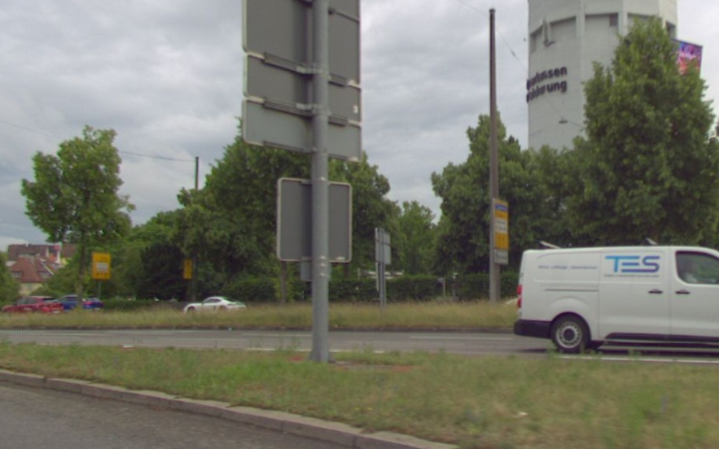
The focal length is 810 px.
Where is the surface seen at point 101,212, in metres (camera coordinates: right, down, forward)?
(-11.24, -0.47, 37.38)

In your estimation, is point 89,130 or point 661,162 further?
point 89,130

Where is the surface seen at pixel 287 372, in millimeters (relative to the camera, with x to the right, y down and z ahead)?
(-791, 1638, 9303)

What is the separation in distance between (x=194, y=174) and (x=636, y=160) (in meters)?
42.6

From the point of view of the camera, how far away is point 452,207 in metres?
51.6

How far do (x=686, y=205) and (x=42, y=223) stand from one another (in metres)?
26.8

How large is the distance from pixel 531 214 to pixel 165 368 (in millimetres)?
43710

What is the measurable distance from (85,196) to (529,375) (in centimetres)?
3274

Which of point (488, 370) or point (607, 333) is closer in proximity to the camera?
point (488, 370)

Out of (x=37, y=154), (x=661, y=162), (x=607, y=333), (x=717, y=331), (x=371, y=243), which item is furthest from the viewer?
(x=371, y=243)

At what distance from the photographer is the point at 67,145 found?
37.3 meters

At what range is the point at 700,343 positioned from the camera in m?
12.8

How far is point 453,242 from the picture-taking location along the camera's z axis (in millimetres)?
52499

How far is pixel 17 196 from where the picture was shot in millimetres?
36359

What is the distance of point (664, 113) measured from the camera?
25.7 metres

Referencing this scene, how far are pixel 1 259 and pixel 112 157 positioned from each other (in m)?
43.9

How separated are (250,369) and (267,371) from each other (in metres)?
0.23

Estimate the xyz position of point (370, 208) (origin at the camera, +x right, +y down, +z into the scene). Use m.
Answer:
(0.86, -1.05, 55.34)

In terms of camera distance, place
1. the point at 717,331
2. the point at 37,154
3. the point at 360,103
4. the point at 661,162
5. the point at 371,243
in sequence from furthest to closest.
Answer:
the point at 371,243, the point at 37,154, the point at 661,162, the point at 717,331, the point at 360,103

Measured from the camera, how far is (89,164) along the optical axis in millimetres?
37023

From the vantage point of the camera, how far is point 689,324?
506 inches

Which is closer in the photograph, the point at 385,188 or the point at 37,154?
the point at 37,154

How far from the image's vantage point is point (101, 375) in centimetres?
1065
